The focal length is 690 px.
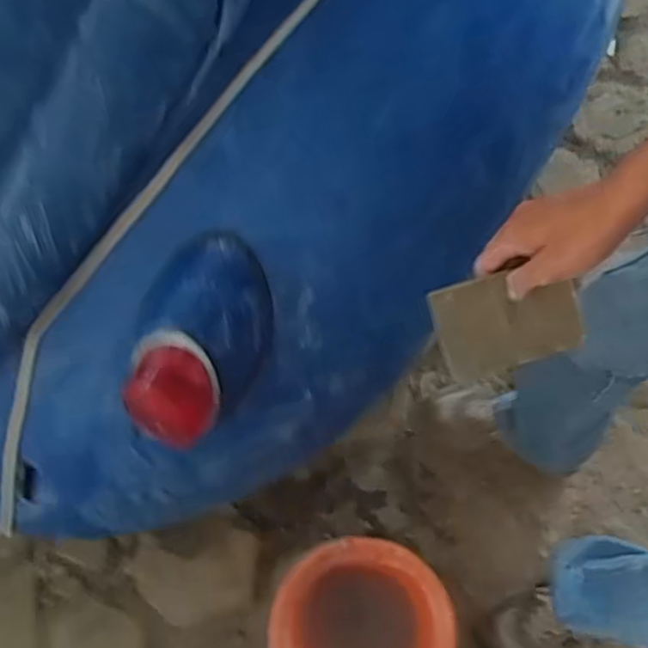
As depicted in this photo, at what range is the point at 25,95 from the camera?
22.04 inches

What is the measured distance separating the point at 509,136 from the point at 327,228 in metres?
0.200

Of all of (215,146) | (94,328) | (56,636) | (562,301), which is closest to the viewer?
(562,301)

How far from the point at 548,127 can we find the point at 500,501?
68.1 centimetres

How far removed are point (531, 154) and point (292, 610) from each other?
66.6cm

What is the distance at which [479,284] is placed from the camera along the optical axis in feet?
1.869

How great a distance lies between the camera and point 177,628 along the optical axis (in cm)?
104.6

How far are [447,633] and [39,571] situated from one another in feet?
2.085

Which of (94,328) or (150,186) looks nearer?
(150,186)

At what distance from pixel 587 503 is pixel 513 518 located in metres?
0.128

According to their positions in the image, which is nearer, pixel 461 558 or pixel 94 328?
pixel 94 328

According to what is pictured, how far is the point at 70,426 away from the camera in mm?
778

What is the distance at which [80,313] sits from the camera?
715 millimetres

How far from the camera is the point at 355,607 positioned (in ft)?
3.128

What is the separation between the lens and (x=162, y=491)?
81.0 cm

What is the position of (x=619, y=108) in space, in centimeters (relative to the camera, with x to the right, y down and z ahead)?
(64.3, -46.9, 149.6)

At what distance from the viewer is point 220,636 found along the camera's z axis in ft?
3.443

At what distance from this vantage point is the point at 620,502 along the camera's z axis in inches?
45.22

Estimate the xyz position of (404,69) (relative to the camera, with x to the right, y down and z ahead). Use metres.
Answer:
(0.073, -0.233, 0.627)

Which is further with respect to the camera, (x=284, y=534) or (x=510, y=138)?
(x=284, y=534)

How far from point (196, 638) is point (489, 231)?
758 millimetres

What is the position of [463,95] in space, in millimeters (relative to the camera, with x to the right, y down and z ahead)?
(130, -213, 640)

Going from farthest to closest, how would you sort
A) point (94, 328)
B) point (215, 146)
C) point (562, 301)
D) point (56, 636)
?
1. point (56, 636)
2. point (94, 328)
3. point (215, 146)
4. point (562, 301)
